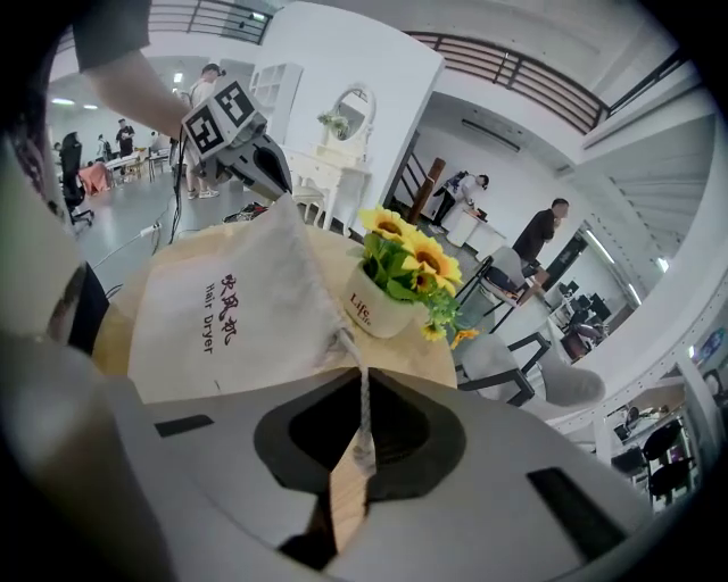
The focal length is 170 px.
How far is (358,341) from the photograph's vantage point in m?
0.249

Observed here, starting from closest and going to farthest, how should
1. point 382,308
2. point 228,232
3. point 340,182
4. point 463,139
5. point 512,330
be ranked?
point 382,308
point 228,232
point 340,182
point 512,330
point 463,139

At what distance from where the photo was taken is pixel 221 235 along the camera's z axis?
0.299 metres

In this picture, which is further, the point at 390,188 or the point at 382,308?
the point at 390,188

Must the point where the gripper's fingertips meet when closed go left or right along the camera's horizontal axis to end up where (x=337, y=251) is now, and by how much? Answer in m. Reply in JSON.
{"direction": "left", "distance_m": 0.061}

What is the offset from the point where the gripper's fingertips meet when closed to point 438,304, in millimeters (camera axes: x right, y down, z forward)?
(90, -31, 84)

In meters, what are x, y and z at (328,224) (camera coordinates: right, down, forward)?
(-0.369, -0.590, 1.600)

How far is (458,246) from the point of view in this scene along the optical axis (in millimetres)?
3445

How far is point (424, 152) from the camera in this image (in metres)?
3.186

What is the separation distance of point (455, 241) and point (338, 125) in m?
3.036

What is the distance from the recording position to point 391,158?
1.398 metres

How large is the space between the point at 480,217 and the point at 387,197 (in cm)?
251.0

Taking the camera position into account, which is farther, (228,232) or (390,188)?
(390,188)

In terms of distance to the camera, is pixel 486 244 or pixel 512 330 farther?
pixel 486 244

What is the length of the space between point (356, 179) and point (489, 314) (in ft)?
7.326

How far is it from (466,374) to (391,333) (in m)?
0.614

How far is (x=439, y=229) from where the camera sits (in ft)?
12.329

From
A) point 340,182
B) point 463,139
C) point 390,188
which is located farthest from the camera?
point 463,139

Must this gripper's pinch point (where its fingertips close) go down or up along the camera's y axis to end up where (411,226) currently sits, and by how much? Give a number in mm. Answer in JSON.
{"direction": "up", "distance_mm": 140}

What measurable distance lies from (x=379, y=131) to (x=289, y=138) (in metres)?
1.527

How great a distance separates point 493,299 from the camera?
222.1 cm

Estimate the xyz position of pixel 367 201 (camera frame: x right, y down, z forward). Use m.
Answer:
(0.017, -0.882, 1.717)

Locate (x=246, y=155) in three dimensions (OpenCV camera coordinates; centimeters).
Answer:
(-17.5, -19.0, 18.6)

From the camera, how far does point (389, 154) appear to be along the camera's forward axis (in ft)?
4.561

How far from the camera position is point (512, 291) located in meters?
1.364

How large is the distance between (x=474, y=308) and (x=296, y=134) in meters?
3.284

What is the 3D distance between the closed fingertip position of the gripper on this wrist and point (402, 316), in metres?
0.145
